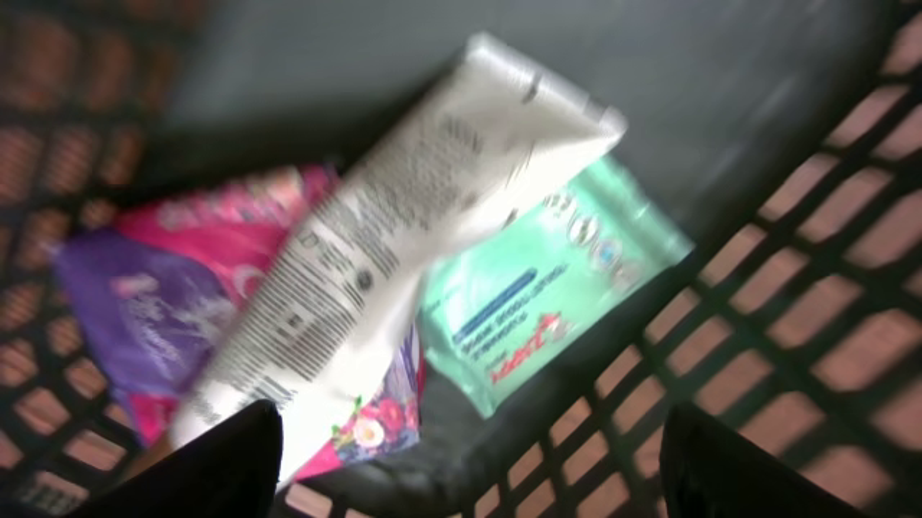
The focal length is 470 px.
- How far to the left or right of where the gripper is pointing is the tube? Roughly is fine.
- Roughly 16 mm right for the tube.
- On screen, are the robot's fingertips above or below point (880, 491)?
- In the image, the robot's fingertips are above point (880, 491).
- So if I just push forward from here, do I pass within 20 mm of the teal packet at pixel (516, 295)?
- no
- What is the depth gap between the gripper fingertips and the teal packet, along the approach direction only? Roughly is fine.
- Something like 110 mm.
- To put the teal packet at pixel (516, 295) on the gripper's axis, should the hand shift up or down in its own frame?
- It's down.
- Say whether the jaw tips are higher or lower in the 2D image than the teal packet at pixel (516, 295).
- The jaw tips are lower in the 2D image.
